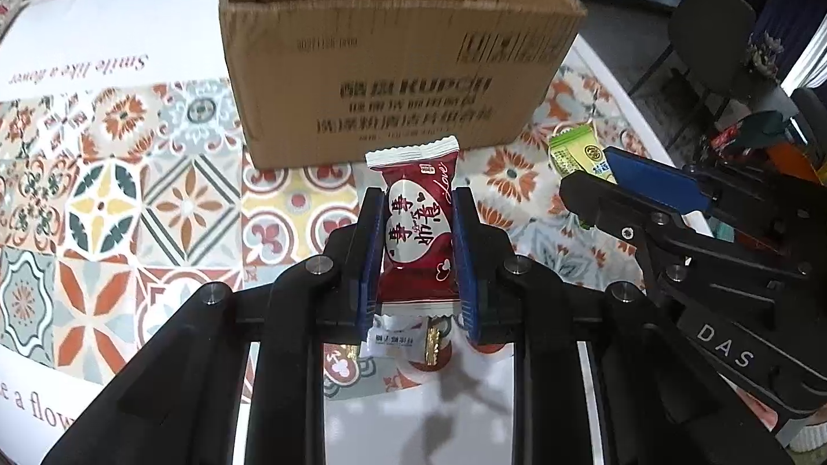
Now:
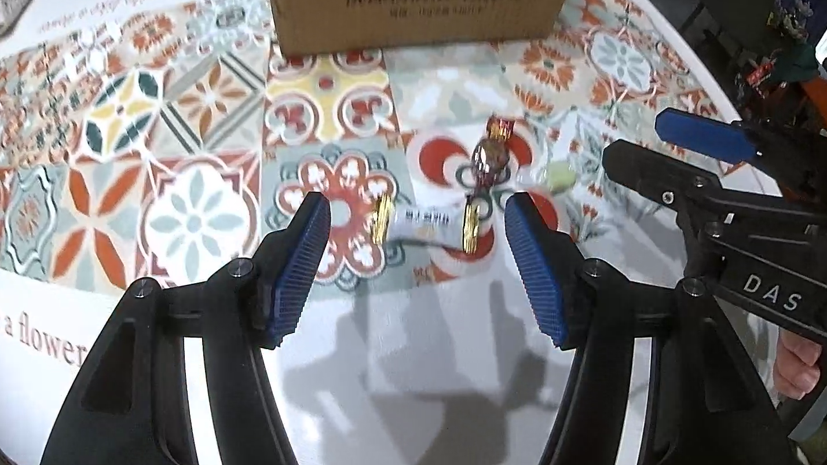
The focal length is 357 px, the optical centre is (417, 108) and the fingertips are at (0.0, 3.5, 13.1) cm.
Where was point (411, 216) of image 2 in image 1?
[381, 339]
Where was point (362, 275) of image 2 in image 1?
[341, 383]
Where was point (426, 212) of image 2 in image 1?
[393, 336]
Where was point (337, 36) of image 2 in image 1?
[308, 154]
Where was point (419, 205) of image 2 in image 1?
[387, 330]
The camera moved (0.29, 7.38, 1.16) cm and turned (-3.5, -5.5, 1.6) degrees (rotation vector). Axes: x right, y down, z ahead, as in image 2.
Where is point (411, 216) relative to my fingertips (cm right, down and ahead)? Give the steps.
In image 1: (381, 339)
Lens distortion: too large to triangulate
Estimated depth ≈ 18.4 cm
Right of the camera = (x - centre x) · depth / focal length = (411 - 417) · 18.4 / 357 = -0.3 cm
Down from the camera = (y - centre y) · depth / focal length = (216 - 108) · 18.4 / 357 = 5.6 cm
From the fingertips = (right, down, depth) - fingertips = (-0.3, 5.6, 18.4) - (0.0, 3.5, 13.1) = (-0.3, 2.1, 5.3) cm
Would the fingertips close on that exact spot? no
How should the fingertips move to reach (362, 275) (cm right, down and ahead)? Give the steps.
In image 1: (341, 383)
Lens distortion: too large to triangulate
Estimated depth ≈ 17.1 cm
Right of the camera ≈ -2.9 cm
Down from the camera ≈ 8.7 cm
From the fingertips = (right, down, depth) - fingertips = (-2.9, 8.7, 17.1) - (0.0, 3.5, 13.1) = (-2.9, 5.2, 4.0) cm
Would the fingertips close on that exact spot? no
